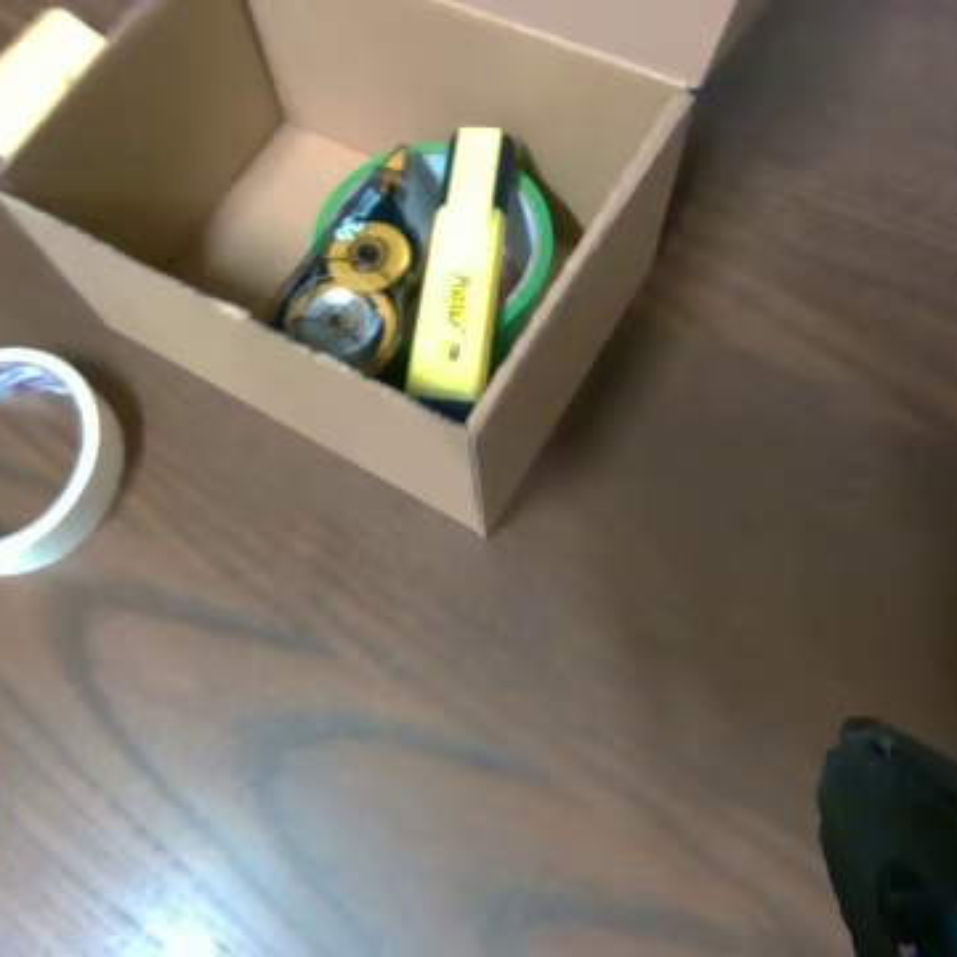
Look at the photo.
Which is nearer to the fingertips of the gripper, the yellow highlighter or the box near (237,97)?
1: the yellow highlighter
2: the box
1
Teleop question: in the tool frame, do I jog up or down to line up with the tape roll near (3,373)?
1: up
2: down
2
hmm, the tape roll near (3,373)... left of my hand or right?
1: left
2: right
1
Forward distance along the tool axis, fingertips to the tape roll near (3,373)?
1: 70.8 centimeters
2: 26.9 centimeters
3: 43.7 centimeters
2
